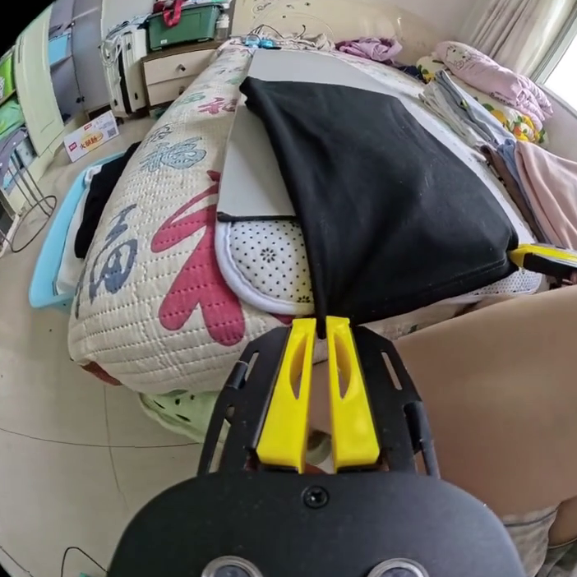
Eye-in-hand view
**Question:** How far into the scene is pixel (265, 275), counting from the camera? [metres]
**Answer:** 0.157m or so.

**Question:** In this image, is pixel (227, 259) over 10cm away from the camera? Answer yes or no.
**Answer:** Yes.

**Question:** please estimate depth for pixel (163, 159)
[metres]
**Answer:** It's 0.230m away.

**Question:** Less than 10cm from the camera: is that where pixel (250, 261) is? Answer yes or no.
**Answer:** No.

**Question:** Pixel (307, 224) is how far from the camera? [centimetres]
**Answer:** That's 16.8cm.

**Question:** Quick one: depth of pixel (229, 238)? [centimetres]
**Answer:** Approximately 16.5cm.

